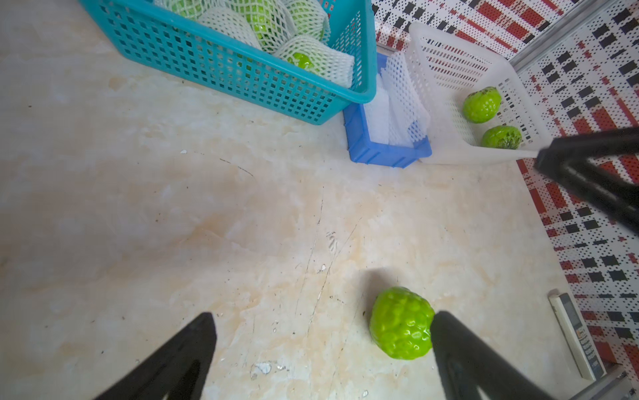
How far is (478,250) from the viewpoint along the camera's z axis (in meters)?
0.429

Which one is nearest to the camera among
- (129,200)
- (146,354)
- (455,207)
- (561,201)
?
(146,354)

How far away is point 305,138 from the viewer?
35.6cm

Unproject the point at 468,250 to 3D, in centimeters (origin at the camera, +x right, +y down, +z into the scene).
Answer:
(27.0, 9.2, 42.0)

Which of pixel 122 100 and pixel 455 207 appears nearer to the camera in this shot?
pixel 122 100

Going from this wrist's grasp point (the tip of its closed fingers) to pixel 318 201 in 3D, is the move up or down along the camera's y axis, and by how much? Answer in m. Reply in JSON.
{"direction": "up", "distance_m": 0.045}

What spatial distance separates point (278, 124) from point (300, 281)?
8.54 inches

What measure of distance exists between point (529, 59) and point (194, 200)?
92.1cm

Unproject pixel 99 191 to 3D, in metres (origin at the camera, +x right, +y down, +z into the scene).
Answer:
(-0.228, -0.006, 0.228)

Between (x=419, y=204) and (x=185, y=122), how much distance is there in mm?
386

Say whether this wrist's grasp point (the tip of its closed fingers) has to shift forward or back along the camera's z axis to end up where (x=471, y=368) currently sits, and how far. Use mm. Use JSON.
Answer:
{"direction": "back", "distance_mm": 24}

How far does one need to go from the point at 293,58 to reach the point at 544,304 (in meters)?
0.636

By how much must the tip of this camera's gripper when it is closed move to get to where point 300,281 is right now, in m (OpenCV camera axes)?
(-0.028, 0.047, 0.183)

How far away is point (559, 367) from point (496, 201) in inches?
11.90

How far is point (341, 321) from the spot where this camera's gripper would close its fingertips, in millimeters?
211

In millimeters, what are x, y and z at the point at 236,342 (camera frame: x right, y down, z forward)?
(-89, 140, 231)

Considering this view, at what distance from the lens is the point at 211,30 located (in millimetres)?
220

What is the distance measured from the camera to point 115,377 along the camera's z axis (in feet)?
0.624

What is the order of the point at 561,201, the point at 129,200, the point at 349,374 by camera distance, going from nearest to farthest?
the point at 129,200 < the point at 349,374 < the point at 561,201

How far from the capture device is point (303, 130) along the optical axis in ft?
1.182

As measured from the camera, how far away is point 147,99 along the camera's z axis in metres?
0.278

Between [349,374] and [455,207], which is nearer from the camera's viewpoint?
[349,374]

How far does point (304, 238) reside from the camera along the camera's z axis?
299 millimetres

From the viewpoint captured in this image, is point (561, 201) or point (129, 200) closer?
point (129, 200)

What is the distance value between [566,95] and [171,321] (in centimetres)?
94.2

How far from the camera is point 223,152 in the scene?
0.294m

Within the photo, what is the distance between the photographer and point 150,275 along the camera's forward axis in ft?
0.728
